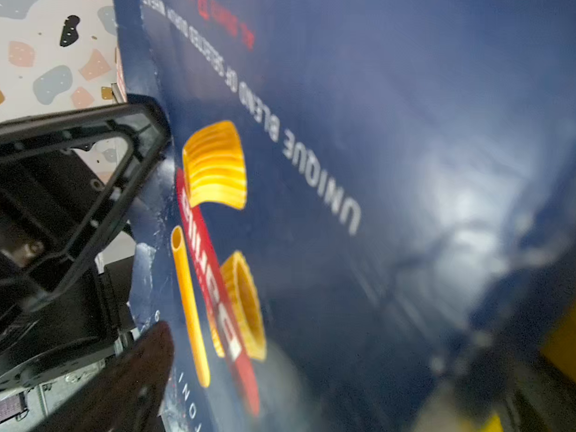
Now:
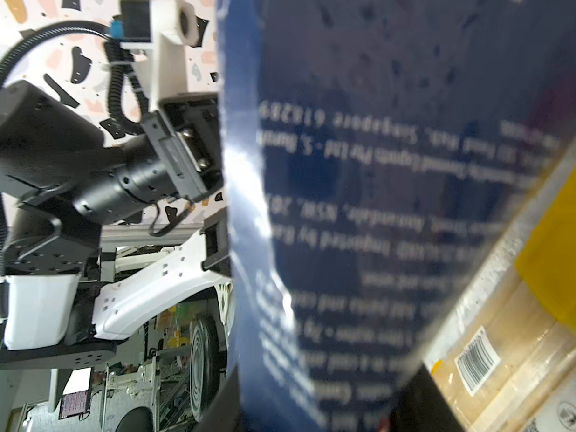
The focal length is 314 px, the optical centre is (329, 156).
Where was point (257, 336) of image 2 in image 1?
moved
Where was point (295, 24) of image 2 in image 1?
moved
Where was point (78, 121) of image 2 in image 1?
moved
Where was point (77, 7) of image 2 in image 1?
out of view
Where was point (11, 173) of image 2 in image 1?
moved
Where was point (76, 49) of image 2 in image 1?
out of view
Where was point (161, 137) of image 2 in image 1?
moved
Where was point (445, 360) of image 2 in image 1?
out of view
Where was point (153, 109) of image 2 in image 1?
moved
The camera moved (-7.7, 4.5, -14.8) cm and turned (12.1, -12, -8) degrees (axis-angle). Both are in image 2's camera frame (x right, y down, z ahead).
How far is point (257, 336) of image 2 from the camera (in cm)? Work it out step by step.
Same point in image 1: it moved, so can't triangulate
Estimated depth: about 5.0 cm
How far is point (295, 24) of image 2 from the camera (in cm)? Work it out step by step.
Same point in image 1: it moved, so can't triangulate
Estimated depth: about 4.1 cm
